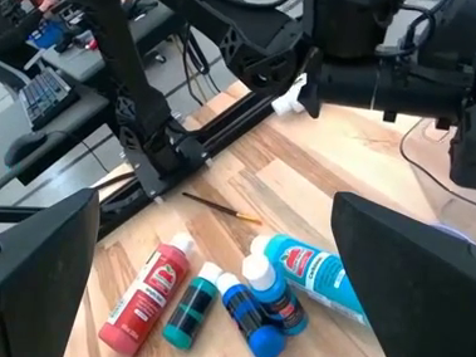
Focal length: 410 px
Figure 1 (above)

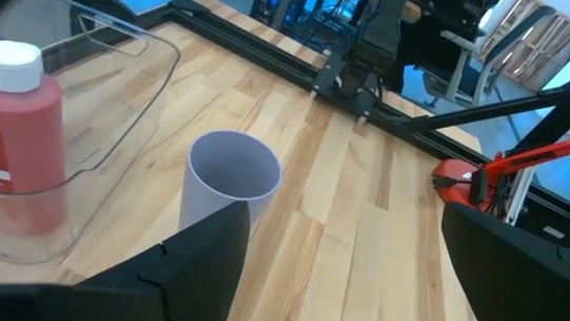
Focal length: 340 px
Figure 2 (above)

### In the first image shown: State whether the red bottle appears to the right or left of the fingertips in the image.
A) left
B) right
A) left

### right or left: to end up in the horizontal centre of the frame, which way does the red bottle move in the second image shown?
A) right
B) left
A) right

